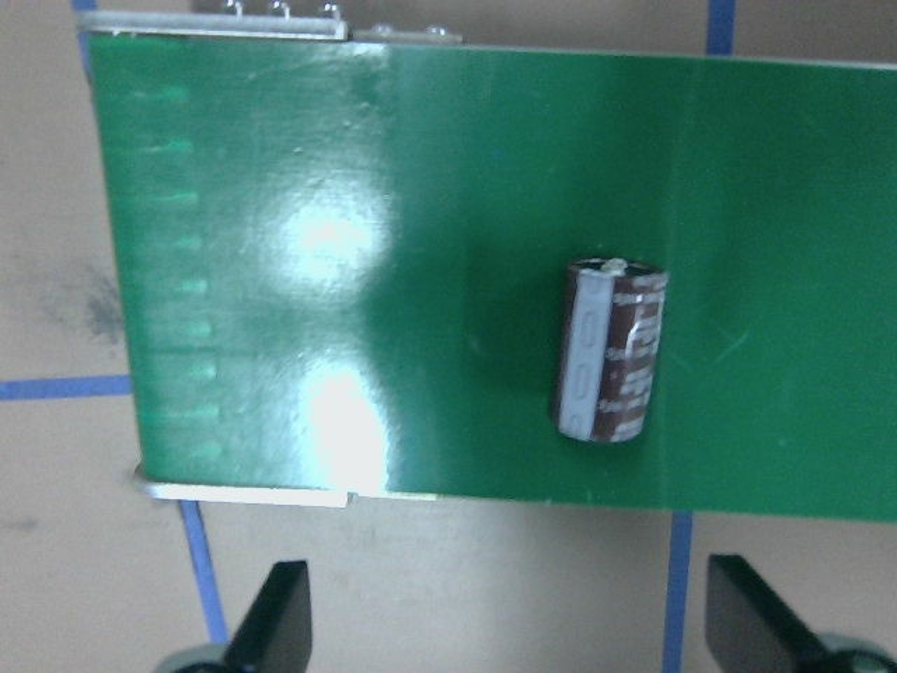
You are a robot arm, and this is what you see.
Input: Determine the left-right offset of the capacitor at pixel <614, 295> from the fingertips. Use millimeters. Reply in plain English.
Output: It comes to 37 millimeters to the right.
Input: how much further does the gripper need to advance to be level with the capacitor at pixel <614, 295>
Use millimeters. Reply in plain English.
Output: Around 43 millimeters forward.
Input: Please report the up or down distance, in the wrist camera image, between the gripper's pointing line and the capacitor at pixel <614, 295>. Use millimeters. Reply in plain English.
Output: Roughly 67 millimeters up.
